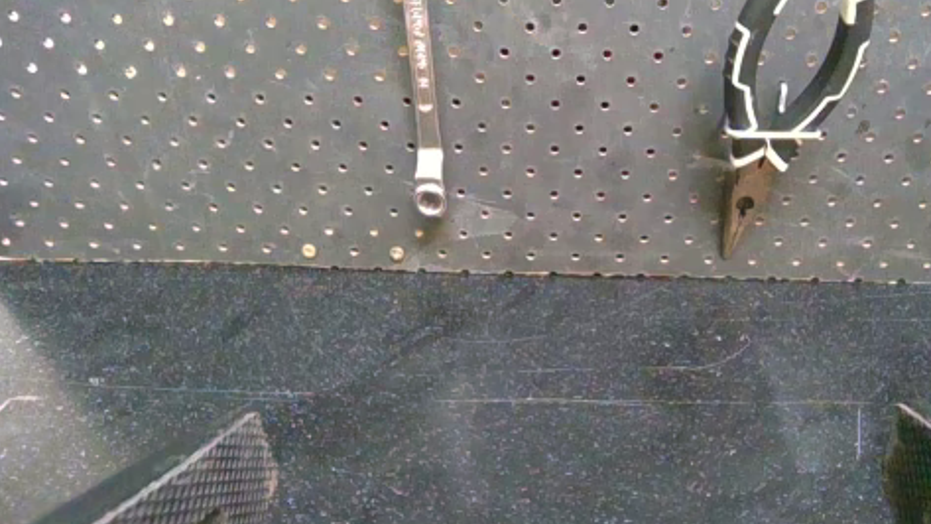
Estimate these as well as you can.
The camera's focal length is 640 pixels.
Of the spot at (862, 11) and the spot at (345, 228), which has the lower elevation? The spot at (345, 228)
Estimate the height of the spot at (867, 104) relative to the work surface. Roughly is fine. 4 in
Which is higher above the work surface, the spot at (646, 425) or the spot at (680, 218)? The spot at (680, 218)
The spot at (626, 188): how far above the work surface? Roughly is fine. 2 in
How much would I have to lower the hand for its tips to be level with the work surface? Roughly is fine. 6 in
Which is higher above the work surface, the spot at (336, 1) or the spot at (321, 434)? The spot at (336, 1)
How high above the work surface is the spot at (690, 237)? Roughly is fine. 1 in
